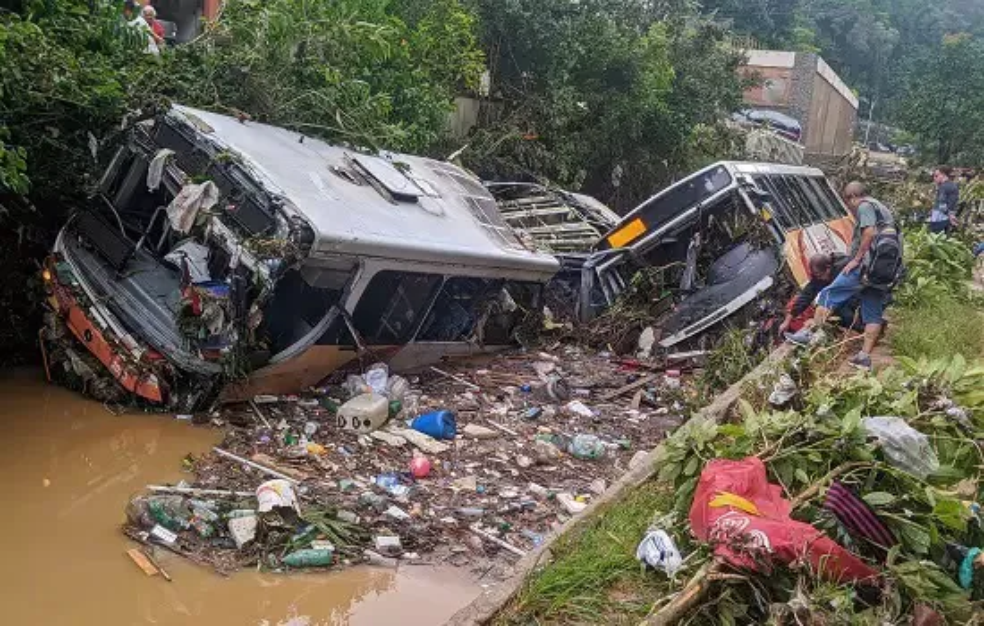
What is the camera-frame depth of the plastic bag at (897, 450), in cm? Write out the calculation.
Edges: (864, 418), (937, 470)
Real span parallel to the image plane ≈ 38.2 cm
Apparent span = sqrt((937 - 864)^2 + (470 - 418)^2) = 90 px
Focal length ≈ 910 px
Distance = focal length * real span / apparent span = 910 * 38.2 / 90 = 386.2 cm
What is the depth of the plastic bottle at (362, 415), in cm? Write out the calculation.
Edges: (336, 413), (388, 413)
Real span parallel to the image plane ≈ 36.2 cm
Apparent span = 388 - 336 = 52 px
Distance = focal length * real span / apparent span = 910 * 36.2 / 52 = 633.5 cm
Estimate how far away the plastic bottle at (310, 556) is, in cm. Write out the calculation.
Edges: (282, 558), (333, 556)
Real span parallel to the image plane ≈ 25.3 cm
Apparent span = sqrt((333 - 282)^2 + (558 - 556)^2) = 51 px
Distance = focal length * real span / apparent span = 910 * 25.3 / 51 = 451.4 cm
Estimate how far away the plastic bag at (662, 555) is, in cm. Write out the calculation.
Edges: (641, 539), (681, 565)
Real span parallel to the image plane ≈ 20.3 cm
Apparent span = sqrt((681 - 641)^2 + (565 - 539)^2) = 48 px
Distance = focal length * real span / apparent span = 910 * 20.3 / 48 = 384.9 cm
